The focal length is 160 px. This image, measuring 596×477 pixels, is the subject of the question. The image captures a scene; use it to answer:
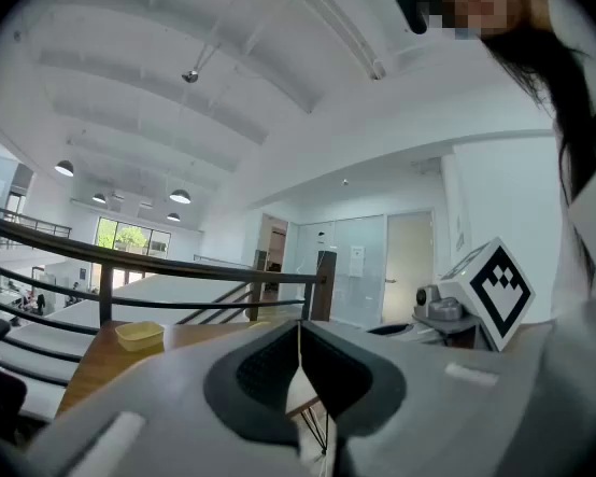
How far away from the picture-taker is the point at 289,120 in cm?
269.9

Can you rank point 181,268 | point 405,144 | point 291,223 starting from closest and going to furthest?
point 181,268, point 405,144, point 291,223

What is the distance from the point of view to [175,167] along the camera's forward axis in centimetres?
385.3

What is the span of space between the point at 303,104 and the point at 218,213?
12.114ft

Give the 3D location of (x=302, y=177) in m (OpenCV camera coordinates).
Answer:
(0.063, -0.811, 2.066)

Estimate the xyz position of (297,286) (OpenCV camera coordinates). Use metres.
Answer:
(-0.014, 1.227, 4.000)

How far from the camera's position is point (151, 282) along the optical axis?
5.244 feet

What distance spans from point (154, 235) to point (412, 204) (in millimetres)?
8209

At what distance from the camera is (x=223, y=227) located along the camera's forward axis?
443.6 cm

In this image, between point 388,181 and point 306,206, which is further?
point 306,206

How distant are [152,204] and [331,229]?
676.4 cm

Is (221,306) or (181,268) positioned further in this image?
(221,306)

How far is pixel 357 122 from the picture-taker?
61.78 inches

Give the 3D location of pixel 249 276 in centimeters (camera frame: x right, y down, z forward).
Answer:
(-31.7, 24.4, 101.3)

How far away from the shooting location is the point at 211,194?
5.354m

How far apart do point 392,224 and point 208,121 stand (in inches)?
168.57

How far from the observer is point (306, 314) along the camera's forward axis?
138.3 cm

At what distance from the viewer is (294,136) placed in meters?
2.440

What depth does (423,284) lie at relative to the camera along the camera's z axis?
7.756 ft

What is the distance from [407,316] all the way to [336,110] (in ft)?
11.542

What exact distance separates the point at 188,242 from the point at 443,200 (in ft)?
26.624

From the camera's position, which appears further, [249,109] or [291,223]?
[291,223]

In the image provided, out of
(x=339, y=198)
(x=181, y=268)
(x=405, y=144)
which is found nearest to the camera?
(x=181, y=268)
